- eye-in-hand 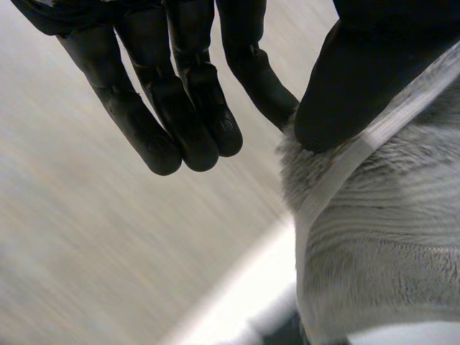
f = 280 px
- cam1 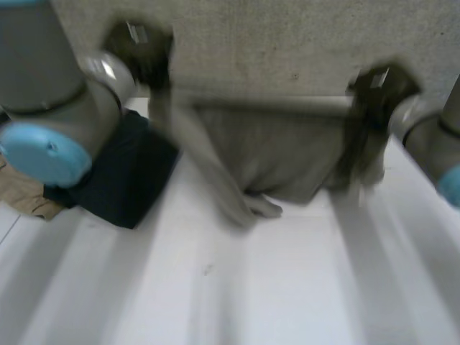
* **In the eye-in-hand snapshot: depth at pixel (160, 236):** 58.9 centimetres
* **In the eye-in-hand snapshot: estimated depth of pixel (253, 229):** 65.3 centimetres
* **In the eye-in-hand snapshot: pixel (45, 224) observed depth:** 52.5 centimetres
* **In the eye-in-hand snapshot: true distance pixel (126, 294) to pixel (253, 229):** 30.1 centimetres
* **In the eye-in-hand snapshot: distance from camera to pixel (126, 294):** 57.2 centimetres
